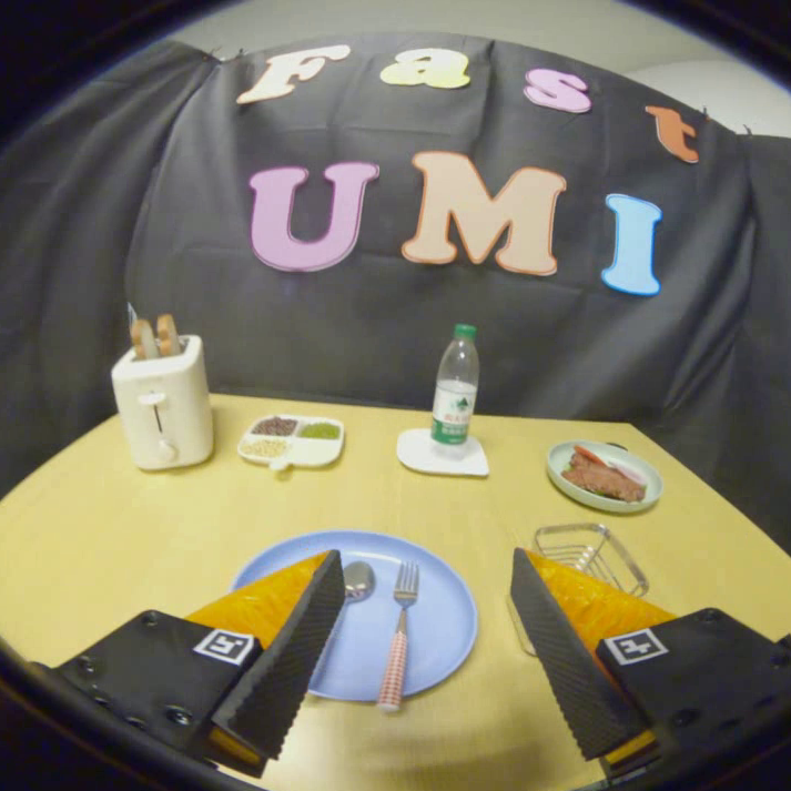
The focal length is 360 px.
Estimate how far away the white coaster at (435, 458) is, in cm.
59.2
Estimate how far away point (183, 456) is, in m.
0.413
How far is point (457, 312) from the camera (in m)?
0.754
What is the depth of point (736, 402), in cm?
79.2
